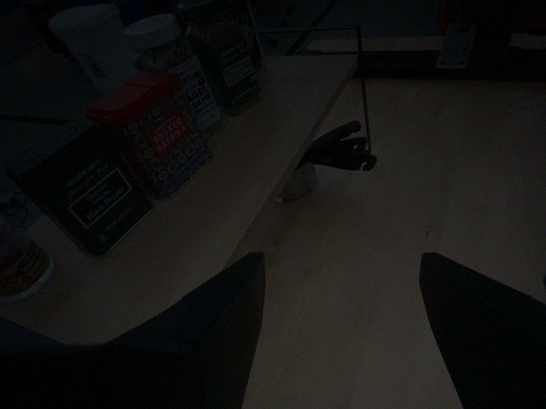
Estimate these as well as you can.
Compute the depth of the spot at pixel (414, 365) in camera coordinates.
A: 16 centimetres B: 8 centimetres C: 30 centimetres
C
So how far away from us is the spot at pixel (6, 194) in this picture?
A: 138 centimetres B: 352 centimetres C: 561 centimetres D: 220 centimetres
D
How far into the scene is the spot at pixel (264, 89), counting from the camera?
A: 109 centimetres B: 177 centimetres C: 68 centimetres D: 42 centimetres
D
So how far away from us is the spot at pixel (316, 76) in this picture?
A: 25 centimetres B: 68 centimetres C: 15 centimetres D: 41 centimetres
D
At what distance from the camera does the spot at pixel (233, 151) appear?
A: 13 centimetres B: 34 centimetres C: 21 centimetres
B
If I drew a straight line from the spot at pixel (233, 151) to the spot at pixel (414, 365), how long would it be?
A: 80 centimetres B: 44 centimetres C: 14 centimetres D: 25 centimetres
D
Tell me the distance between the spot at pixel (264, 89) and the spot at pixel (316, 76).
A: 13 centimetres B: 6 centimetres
B
